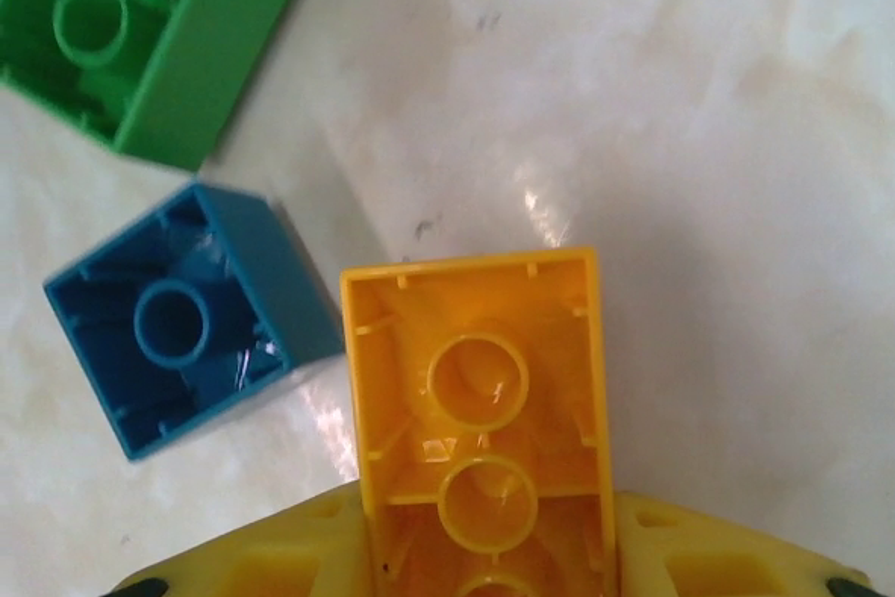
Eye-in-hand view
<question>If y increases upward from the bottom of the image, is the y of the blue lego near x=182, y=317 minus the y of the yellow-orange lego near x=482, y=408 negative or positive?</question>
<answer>positive</answer>
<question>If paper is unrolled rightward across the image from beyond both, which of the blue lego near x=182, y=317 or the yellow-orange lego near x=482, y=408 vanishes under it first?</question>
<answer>the blue lego</answer>
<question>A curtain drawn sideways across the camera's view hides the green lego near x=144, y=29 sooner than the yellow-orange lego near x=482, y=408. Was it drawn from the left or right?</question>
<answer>left</answer>
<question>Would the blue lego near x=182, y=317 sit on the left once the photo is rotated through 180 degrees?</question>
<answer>no</answer>
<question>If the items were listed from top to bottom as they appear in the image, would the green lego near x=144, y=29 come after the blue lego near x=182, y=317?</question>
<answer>no</answer>
